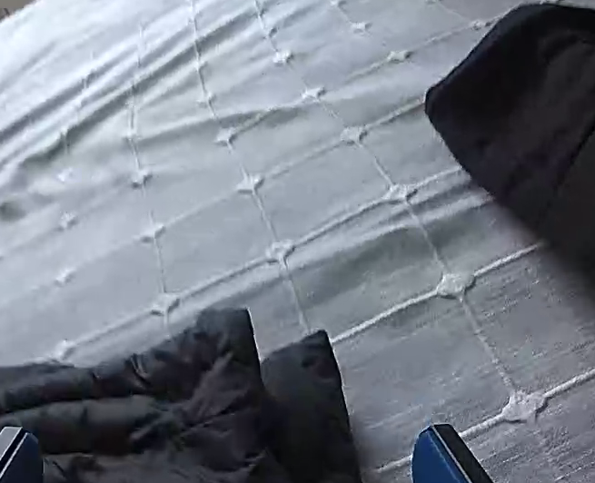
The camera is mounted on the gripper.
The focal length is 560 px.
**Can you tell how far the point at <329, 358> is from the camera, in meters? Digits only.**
0.221

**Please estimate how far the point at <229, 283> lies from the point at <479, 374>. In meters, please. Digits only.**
0.142

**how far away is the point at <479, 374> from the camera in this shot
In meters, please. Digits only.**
0.214

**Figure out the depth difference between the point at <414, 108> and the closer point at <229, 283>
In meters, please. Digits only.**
0.046

